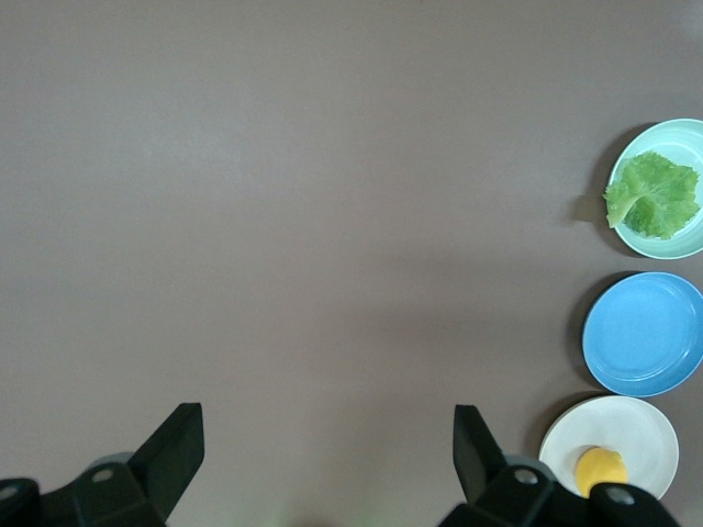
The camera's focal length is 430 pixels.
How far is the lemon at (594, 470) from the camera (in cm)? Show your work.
Physical span: about 7.5 cm
Opposite edges: (576, 478), (622, 460)
Apparent span = sqrt((622 - 576)^2 + (478 - 460)^2) = 49 px
Depth = focal length * physical span / apparent span = 430 * 7.5 / 49 = 65.8 cm
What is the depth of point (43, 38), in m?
0.567
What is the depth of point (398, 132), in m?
0.602
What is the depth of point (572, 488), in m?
0.694
